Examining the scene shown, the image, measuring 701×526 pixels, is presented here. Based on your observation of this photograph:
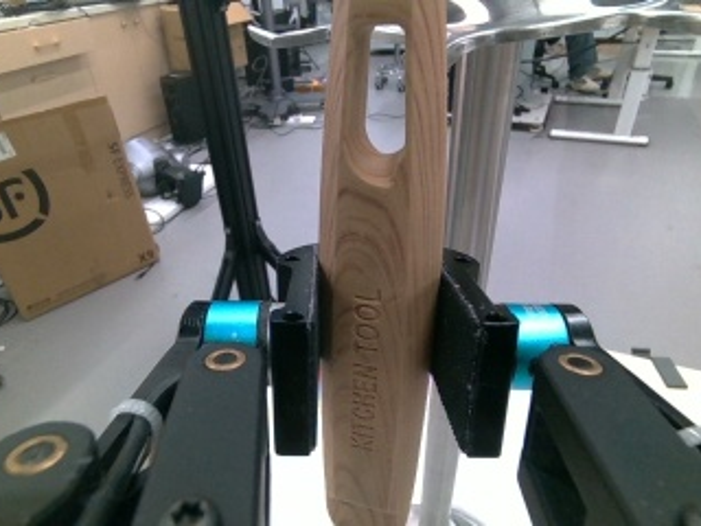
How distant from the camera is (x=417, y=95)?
0.081 meters

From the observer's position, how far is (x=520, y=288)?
167.0cm

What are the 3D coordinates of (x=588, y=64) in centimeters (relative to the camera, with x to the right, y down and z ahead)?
(162.6, -136.2, 332.2)

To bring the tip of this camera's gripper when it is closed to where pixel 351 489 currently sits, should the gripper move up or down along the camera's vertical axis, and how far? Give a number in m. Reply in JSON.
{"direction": "down", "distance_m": 0.048}

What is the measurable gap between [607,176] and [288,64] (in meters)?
2.320

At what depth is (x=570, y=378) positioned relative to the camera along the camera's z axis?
67mm

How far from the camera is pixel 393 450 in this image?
105 millimetres

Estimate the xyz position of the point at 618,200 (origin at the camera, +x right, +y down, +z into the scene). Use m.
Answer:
(1.203, -0.281, 2.190)

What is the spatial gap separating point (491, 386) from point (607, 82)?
4054mm

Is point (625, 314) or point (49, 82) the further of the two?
point (49, 82)

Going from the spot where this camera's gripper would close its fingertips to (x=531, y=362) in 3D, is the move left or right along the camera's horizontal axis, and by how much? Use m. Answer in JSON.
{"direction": "right", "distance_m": 0.026}

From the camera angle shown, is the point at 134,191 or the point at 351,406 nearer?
the point at 351,406

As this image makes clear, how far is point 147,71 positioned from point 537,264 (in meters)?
2.404

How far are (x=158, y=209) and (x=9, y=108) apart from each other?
80.7cm

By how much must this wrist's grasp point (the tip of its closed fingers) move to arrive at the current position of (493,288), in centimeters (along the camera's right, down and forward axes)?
(49.0, 8.1, 156.0)

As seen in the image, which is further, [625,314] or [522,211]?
[522,211]

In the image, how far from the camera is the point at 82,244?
1603 mm

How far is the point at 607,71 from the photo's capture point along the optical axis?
11.255ft

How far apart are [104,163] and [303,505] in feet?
4.895

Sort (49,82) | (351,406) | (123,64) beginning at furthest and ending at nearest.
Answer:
(123,64)
(49,82)
(351,406)

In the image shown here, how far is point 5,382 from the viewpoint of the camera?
1338 mm

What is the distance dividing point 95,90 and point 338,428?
9.331 feet

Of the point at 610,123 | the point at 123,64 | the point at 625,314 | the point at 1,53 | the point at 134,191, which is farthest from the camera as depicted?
the point at 610,123

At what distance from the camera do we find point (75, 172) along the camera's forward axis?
4.897ft

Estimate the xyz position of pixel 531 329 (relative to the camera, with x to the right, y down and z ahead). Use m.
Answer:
(0.031, 0.011, 0.082)

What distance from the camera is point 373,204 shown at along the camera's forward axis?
0.282ft

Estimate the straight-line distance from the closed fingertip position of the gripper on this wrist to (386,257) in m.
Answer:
0.025
